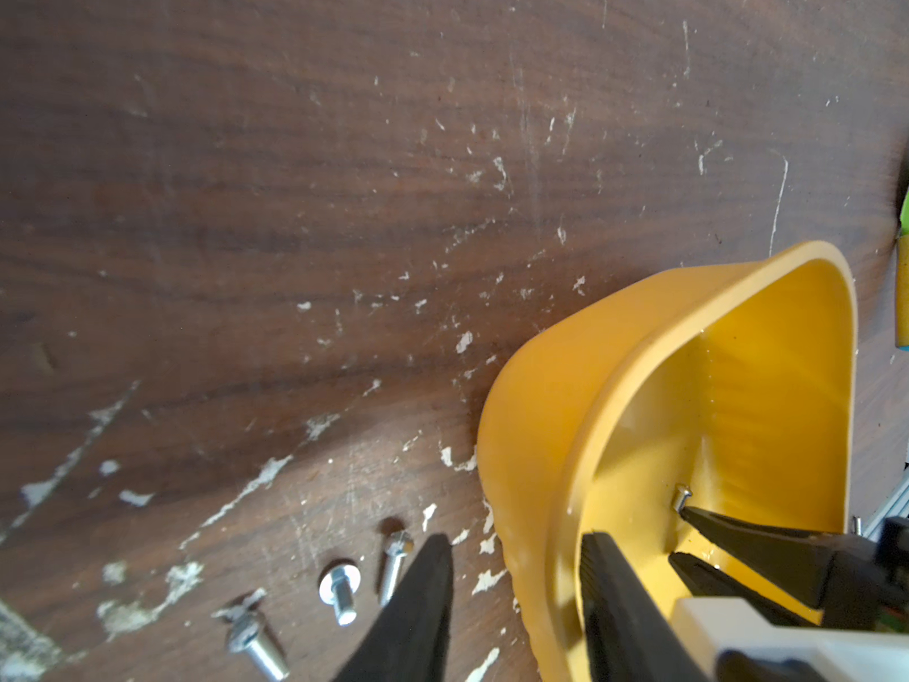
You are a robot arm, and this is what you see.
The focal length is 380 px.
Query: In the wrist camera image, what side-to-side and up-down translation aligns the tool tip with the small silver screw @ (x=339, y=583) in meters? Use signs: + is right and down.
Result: -0.054, +0.031
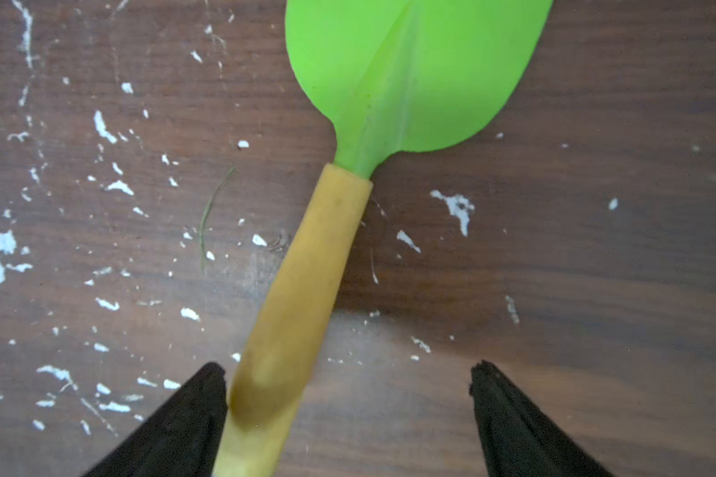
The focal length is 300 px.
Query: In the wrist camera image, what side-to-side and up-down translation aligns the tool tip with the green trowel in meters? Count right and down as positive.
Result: +0.021, -0.094
